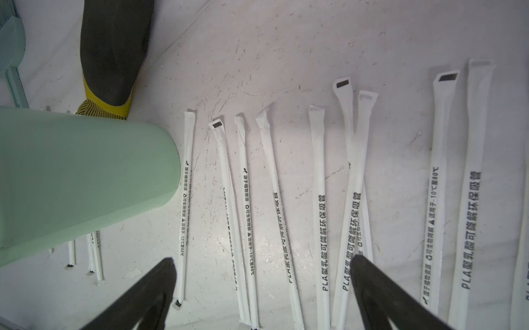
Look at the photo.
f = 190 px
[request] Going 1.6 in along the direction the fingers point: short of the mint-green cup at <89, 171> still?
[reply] yes
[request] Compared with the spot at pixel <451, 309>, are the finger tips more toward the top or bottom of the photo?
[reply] top
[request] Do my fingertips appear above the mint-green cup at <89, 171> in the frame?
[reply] no
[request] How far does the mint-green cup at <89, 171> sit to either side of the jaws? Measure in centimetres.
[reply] left by 13.0 cm
